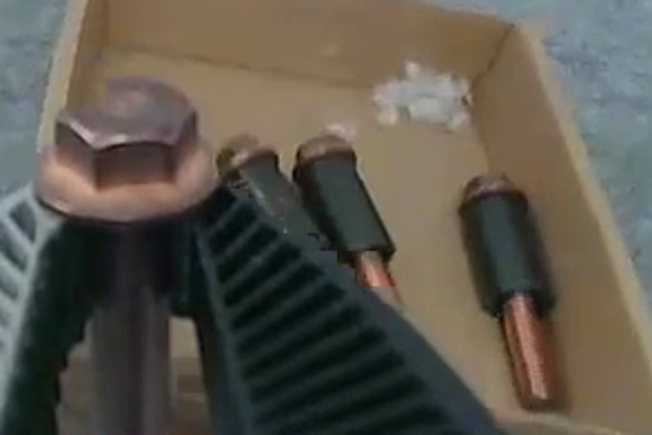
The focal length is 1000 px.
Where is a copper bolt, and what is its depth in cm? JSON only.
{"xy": [127, 167], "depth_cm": 10.8}
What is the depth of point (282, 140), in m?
0.33
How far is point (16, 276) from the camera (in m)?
0.10
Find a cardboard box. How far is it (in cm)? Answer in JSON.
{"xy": [280, 56], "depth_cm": 34.9}
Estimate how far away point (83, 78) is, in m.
0.30
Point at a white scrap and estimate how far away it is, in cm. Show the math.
Pixel: (431, 96)
Edge pixels: (373, 92), (471, 99)
Span in pixels = √((471 − 373)² + (99 − 92)²) = 98 px
Physical span ≈ 3.5 cm
Depth = focal length × physical span / span in pixels = 1000 × 3.5 / 98 = 35.7 cm
